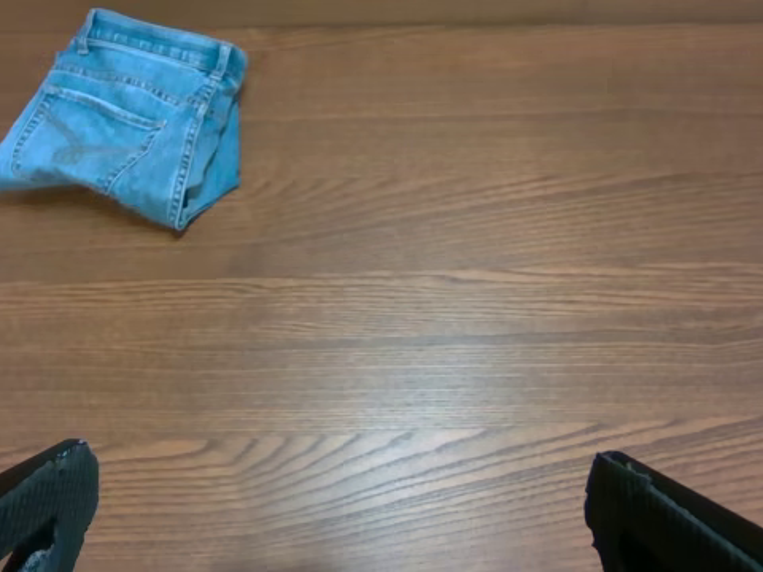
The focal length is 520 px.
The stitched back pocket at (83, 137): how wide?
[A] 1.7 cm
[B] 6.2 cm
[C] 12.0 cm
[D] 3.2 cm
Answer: [C]
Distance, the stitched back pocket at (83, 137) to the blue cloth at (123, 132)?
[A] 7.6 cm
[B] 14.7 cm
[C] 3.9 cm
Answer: [C]
